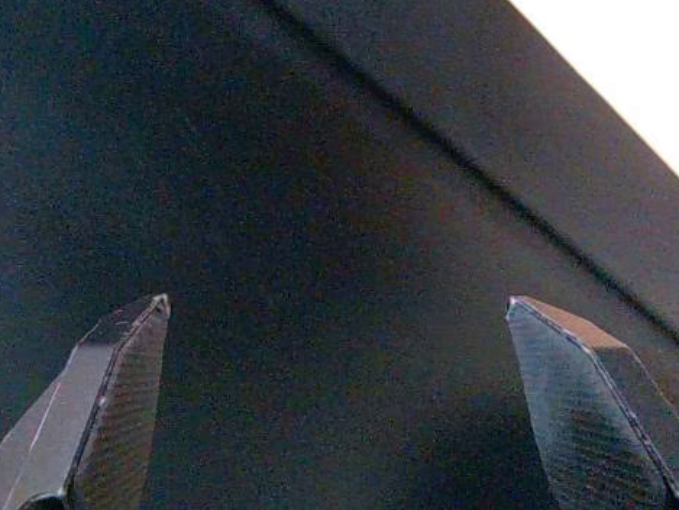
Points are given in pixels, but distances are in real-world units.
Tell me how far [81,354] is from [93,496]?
2.1 cm

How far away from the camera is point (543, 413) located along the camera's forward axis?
0.100 metres

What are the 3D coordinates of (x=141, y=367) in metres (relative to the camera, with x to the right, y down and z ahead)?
(-0.031, 0.017, 0.089)

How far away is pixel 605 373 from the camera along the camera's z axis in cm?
8.4

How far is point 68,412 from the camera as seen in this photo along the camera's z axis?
73 mm

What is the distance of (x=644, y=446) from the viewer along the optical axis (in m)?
0.074

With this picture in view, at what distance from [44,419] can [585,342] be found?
7.6 centimetres

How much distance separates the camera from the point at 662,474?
0.072 metres

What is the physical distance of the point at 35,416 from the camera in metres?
0.072

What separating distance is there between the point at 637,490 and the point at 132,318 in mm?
75

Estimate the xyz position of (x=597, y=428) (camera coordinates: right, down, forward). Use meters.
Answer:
(0.035, 0.023, 0.084)

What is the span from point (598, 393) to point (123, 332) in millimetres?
69

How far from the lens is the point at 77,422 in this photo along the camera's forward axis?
0.072 m

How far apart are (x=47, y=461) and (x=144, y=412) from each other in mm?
21

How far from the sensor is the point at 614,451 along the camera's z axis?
79 mm

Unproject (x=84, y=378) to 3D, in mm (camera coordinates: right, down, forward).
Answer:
(-35, 17, 78)

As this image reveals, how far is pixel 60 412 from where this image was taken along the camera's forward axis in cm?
7.3
